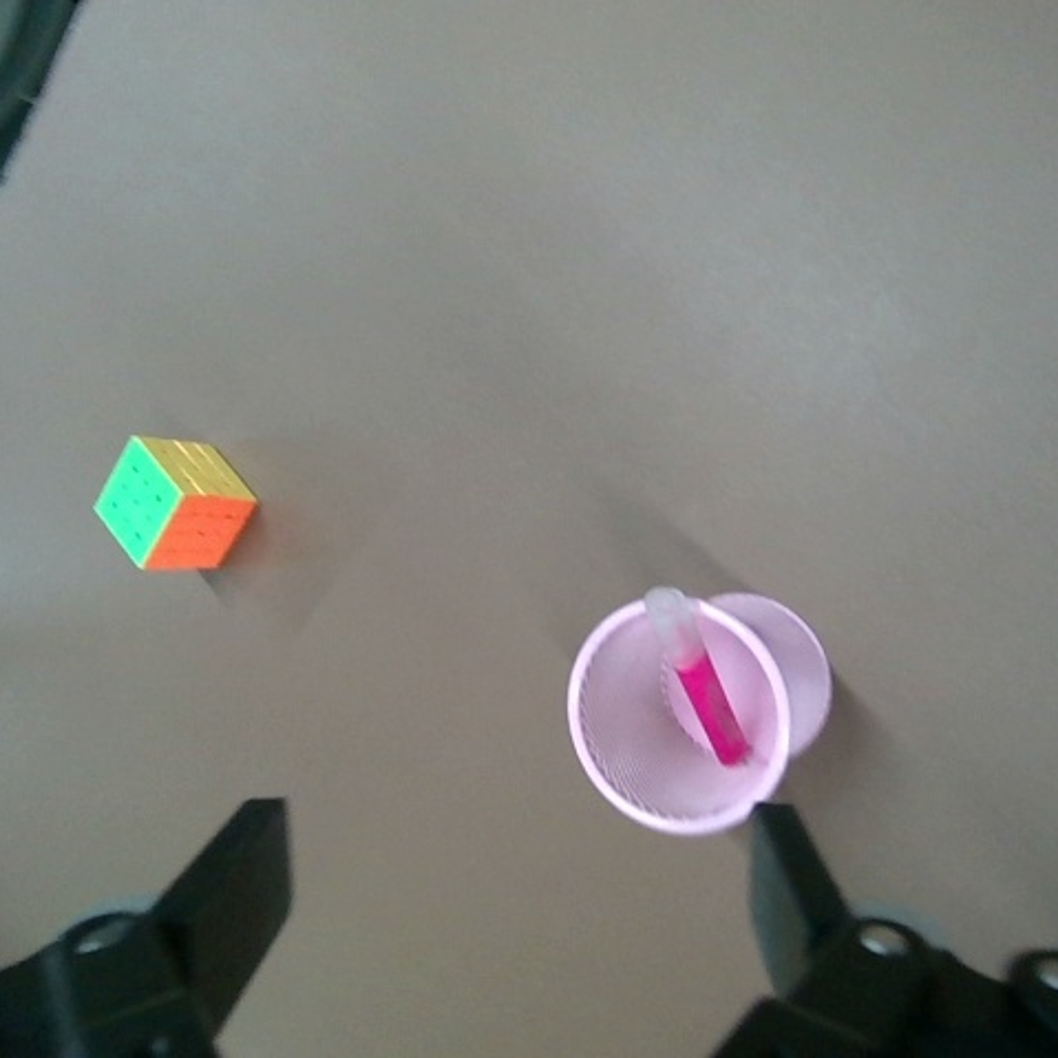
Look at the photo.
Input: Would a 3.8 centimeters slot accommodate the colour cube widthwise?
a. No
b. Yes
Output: a.
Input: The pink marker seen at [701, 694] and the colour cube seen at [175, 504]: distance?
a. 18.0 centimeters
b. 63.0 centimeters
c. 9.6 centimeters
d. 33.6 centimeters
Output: d.
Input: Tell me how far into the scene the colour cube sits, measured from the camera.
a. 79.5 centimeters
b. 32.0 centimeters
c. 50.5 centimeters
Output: c.
